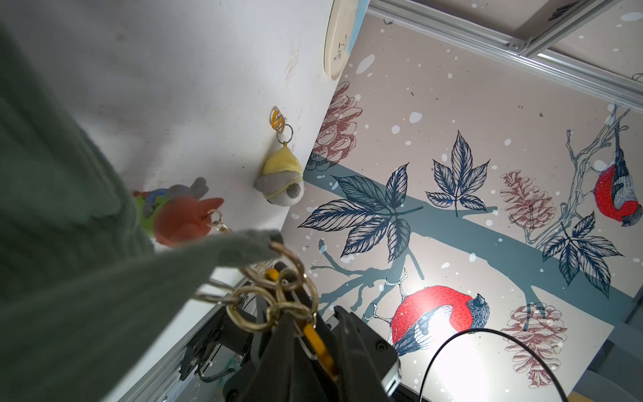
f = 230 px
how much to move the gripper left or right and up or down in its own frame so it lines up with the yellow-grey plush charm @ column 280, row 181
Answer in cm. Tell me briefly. The gripper should go 5.2cm left and 3.8cm down.
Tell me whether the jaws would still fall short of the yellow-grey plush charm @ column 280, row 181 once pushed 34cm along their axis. No.
